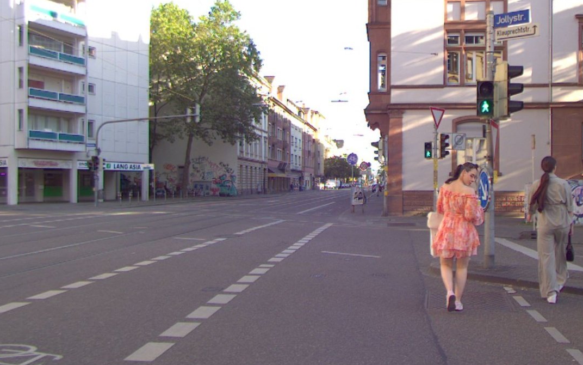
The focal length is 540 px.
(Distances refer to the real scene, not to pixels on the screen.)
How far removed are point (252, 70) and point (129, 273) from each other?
5369 centimetres

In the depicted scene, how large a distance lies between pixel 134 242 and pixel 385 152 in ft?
45.2

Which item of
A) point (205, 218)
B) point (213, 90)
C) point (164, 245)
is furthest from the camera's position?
point (213, 90)

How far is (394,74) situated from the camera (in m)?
23.9

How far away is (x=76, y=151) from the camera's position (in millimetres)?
42757

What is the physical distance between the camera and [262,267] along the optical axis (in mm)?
8728

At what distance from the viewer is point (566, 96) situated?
73.8 ft

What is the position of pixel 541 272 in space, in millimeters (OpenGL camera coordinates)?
(3119, -1071, -6409)

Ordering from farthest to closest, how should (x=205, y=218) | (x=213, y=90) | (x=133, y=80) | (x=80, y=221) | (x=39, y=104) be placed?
(x=213, y=90) > (x=133, y=80) > (x=39, y=104) > (x=205, y=218) > (x=80, y=221)

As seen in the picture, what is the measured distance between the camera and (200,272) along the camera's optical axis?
8368 mm

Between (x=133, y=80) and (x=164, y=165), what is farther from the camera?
(x=164, y=165)

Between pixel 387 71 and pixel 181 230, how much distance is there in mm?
14241

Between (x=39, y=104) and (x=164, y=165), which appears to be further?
(x=164, y=165)

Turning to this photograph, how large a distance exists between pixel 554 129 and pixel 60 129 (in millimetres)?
33073

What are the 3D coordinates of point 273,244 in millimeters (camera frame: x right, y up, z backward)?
(-370, -1314, -11920)

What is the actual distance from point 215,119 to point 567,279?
155 ft

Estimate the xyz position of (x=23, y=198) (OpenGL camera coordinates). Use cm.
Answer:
(-1958, -113, -4142)

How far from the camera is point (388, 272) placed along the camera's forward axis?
8199mm

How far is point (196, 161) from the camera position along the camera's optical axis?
207 feet

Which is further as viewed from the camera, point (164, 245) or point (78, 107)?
point (78, 107)

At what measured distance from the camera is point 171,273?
329 inches

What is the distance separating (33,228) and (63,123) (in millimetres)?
28319

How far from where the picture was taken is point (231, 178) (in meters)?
62.4
